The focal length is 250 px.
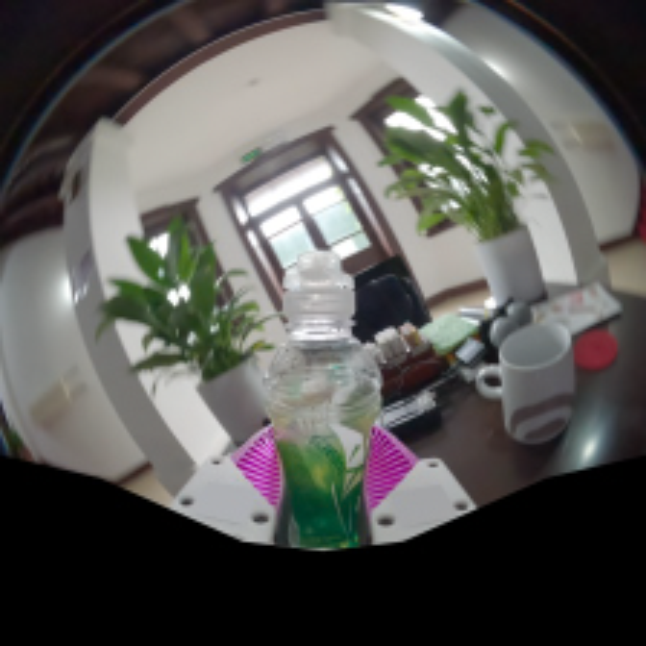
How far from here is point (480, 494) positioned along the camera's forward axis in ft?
0.535

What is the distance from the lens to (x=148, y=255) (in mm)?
417

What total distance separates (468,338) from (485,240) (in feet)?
0.762

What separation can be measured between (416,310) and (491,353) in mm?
550

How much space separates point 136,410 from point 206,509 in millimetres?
1359

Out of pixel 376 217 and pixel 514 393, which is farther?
pixel 376 217

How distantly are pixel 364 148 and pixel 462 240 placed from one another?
2.042 metres

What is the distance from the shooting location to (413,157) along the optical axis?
0.432 m

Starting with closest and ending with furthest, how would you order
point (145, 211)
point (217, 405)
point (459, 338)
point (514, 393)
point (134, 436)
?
1. point (514, 393)
2. point (459, 338)
3. point (217, 405)
4. point (134, 436)
5. point (145, 211)

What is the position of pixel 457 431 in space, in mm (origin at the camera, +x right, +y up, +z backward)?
(172, -143, -272)

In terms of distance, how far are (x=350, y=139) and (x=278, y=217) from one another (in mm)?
1701

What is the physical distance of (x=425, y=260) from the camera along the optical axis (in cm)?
348.6

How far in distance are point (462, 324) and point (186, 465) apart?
4.560 feet

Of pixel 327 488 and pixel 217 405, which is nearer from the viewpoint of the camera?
pixel 327 488

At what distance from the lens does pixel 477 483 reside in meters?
0.179

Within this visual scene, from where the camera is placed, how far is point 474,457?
0.215 meters

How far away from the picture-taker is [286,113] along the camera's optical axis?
2639 mm

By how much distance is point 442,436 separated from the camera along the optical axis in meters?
0.278

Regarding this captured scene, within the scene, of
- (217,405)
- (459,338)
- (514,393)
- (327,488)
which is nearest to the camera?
(327,488)

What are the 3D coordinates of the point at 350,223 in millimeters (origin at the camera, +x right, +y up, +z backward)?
(396, 1507, -3662)

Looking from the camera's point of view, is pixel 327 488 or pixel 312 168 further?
pixel 312 168

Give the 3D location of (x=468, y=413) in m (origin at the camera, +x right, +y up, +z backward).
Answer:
(0.198, -0.127, -0.288)

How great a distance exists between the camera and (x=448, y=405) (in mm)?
330
